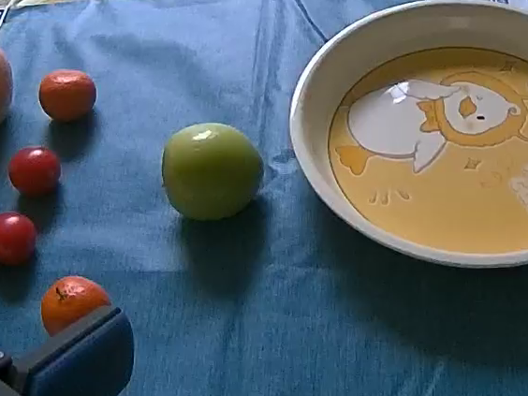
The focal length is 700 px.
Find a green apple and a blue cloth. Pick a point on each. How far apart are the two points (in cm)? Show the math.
Green apple: at (212, 167), depth ≈ 35.4 cm
Blue cloth: at (306, 360), depth ≈ 32.4 cm
Difference across the image ≈ 10.5 cm
Depth difference = 35.4 - 32.4 = 3.0 cm
Total distance = √(difference across the image² + depth difference²) = √(10.5² + 3.0²) = 10.9 cm
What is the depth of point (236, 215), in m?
0.380
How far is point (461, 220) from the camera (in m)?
0.368
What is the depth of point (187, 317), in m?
0.341
